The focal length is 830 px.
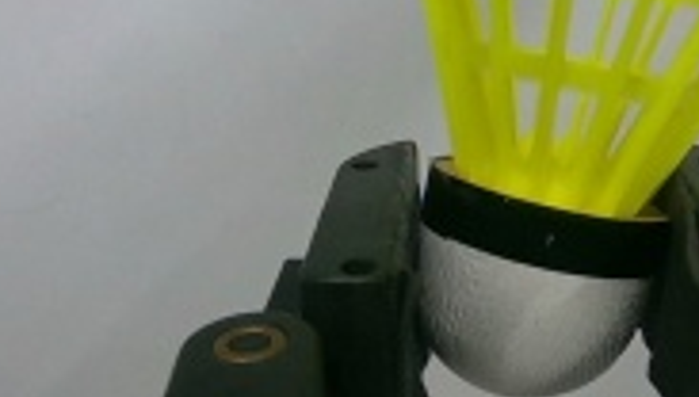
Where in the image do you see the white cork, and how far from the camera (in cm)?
(536, 311), 8.9 cm

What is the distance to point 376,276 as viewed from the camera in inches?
3.17

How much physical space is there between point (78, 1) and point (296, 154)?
6.6cm

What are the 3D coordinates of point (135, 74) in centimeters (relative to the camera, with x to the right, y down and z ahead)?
(-4.9, -2.9, 20.7)

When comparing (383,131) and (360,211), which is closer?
(360,211)

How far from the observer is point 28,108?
0.687 feet

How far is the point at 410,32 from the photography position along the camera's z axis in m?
0.200

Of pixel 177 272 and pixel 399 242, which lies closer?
pixel 399 242

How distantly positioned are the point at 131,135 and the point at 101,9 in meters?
0.032

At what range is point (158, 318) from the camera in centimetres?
19.5

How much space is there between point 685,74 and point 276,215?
12.9cm

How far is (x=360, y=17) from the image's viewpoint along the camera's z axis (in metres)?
0.202

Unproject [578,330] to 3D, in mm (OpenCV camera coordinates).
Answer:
(26, 15, 89)

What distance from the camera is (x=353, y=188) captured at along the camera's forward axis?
10.3 centimetres

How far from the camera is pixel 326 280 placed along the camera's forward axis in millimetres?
80

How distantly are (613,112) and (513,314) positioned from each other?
2.5cm

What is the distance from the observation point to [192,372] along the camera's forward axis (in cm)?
7.4
